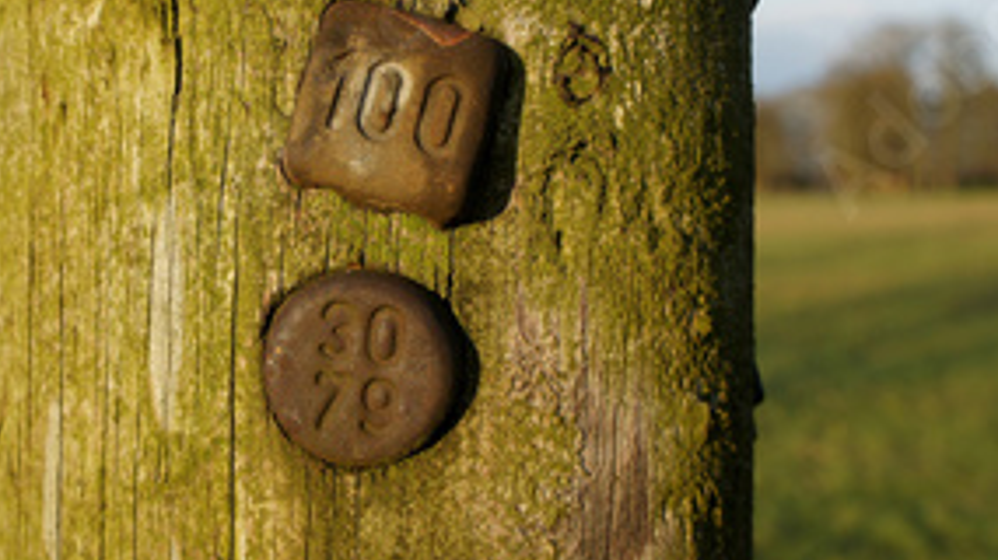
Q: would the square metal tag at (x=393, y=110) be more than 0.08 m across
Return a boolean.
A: false
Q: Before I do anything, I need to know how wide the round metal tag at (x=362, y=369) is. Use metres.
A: approximately 0.03 m
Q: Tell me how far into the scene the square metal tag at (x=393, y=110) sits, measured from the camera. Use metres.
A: approximately 0.25 m
